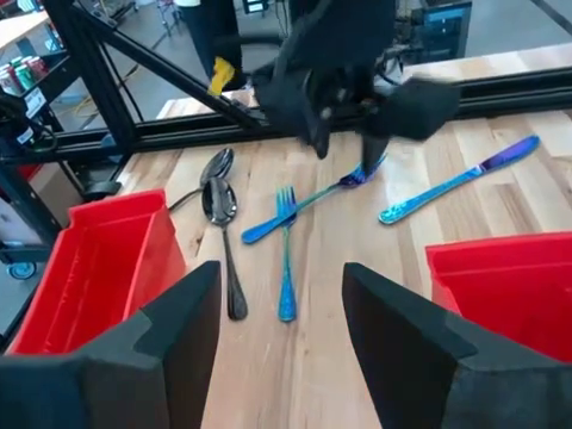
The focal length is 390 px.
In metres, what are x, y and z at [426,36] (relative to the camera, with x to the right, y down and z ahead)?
(0.807, -1.035, 2.325)

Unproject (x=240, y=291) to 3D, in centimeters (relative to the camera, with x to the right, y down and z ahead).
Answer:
(-4.7, 7.8, 39.2)

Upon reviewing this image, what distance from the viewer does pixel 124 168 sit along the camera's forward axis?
0.611 metres

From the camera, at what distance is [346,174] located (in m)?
0.502

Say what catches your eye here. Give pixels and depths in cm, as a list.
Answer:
- blue knife [460, 179]: 45.4 cm

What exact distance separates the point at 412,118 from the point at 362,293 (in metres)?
0.226

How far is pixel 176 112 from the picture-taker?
720mm

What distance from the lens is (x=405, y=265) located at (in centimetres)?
38.7

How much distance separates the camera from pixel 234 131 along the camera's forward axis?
596mm

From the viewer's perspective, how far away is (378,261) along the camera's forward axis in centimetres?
39.4

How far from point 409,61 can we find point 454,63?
87.60 inches

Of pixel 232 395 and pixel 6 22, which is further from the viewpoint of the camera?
pixel 6 22

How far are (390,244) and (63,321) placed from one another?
0.315 m

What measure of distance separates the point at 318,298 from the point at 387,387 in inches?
11.58

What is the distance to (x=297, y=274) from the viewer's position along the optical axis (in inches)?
15.71

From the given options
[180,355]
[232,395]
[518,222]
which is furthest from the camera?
[518,222]

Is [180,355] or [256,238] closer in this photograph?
[180,355]

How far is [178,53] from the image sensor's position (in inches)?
146.71
